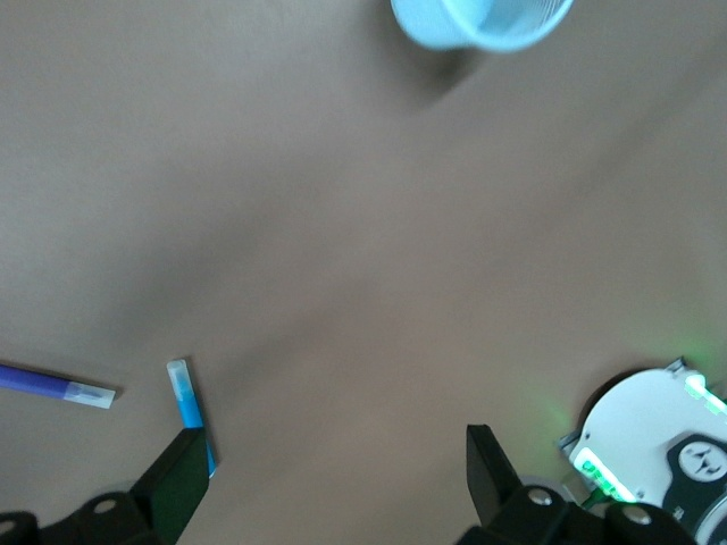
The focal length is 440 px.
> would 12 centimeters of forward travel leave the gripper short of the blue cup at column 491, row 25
yes
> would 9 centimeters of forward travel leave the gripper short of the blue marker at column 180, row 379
yes
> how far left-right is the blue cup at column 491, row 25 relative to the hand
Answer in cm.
right: 10 centimeters
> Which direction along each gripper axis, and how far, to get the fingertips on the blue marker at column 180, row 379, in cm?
left: 15 centimeters, down: 6 centimeters and forward: 21 centimeters
